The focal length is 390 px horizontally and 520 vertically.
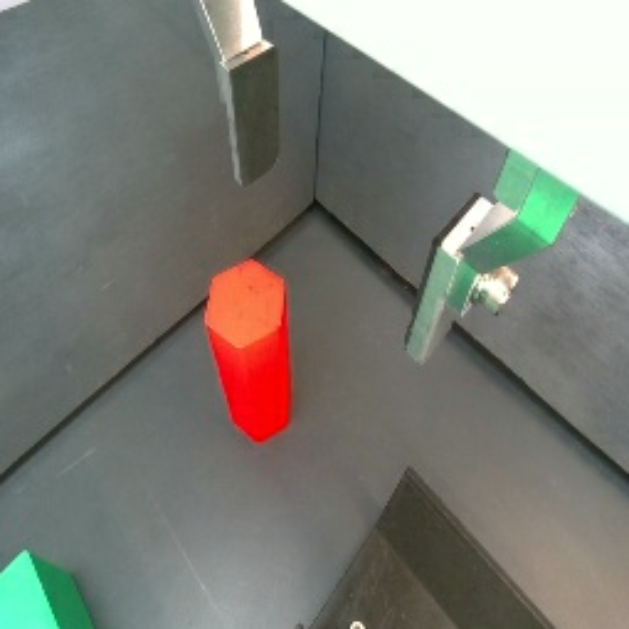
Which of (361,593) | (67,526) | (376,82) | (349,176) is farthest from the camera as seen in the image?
(349,176)

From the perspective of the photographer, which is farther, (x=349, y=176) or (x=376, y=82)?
(x=349, y=176)

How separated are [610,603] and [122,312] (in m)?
0.38

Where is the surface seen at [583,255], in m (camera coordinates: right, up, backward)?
(0.203, 0.033, -0.294)

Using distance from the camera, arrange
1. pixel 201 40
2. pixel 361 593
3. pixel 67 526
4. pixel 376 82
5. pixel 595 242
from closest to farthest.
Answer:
pixel 361 593 → pixel 67 526 → pixel 595 242 → pixel 201 40 → pixel 376 82

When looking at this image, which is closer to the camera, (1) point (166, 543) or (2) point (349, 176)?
(1) point (166, 543)

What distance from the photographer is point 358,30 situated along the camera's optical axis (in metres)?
0.08

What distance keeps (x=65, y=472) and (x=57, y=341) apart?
74mm

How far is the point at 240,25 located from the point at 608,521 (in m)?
0.33

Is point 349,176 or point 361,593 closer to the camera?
point 361,593

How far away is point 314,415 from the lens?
0.31 meters

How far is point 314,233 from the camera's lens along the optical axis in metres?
0.40

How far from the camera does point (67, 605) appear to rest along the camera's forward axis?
8.67 inches

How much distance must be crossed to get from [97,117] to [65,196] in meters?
0.05

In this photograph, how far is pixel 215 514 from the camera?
0.27 meters

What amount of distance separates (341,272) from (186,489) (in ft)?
0.66

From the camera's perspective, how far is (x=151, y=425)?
0.30 metres

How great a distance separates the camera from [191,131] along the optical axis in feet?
1.11

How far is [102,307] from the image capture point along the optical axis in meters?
0.30

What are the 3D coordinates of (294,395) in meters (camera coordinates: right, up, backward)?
(-0.016, -0.050, -0.316)

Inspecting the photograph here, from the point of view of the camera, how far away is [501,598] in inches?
8.75

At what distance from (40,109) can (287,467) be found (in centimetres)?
27.1

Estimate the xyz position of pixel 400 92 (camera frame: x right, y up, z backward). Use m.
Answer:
(0.078, 0.151, -0.351)
